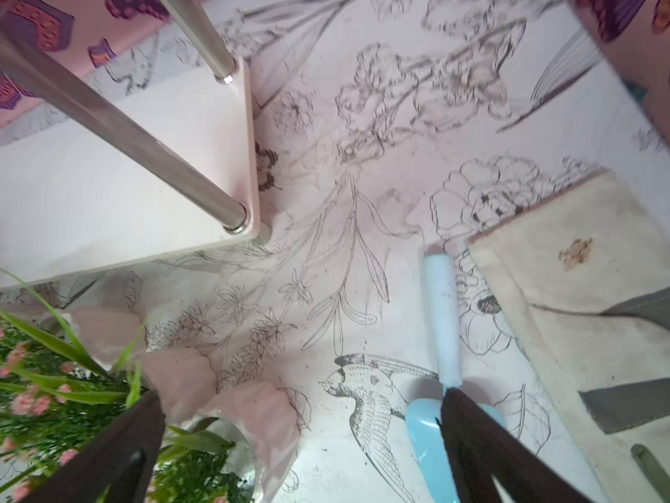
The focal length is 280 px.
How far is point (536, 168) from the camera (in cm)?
26.3
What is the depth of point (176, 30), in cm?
45.4
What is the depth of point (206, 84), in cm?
31.7
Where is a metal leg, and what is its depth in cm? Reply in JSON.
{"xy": [13, 55], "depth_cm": 10.2}
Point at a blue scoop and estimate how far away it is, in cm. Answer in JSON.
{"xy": [423, 413], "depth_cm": 23.1}
